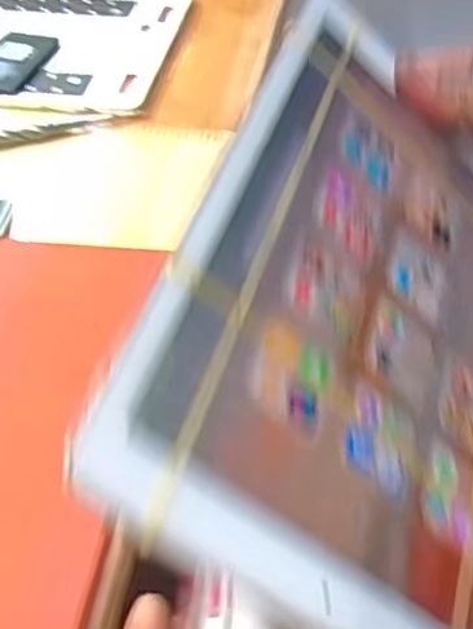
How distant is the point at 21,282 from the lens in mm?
330

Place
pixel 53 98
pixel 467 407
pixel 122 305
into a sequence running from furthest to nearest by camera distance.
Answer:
pixel 53 98
pixel 122 305
pixel 467 407

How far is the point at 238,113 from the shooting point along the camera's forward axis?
0.41m

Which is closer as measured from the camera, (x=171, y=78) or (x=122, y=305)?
(x=122, y=305)

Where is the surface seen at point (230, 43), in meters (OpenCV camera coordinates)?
(-0.003, -0.161, 0.441)

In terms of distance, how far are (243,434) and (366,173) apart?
0.415 ft

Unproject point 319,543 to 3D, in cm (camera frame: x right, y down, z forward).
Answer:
(2.4, 6.5, 21.5)

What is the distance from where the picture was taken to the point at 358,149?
0.939 ft

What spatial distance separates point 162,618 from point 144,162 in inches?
9.77

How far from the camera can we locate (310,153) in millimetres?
267

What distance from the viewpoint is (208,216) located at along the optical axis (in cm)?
23.3

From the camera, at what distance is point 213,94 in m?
0.41

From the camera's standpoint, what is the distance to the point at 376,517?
0.23 meters

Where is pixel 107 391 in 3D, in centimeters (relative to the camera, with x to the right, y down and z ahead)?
(-3.2, 2.0, 19.3)

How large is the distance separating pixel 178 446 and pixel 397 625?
0.292 feet

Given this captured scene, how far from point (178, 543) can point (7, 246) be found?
20.0 centimetres

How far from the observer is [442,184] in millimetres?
316

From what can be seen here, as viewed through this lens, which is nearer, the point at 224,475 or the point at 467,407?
the point at 224,475

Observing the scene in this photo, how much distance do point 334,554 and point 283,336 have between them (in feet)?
0.22

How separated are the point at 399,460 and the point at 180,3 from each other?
0.33 m

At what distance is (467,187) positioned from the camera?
1.076 ft

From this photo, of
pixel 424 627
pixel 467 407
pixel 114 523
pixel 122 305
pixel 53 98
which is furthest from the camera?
pixel 53 98

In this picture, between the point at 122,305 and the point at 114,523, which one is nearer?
the point at 114,523
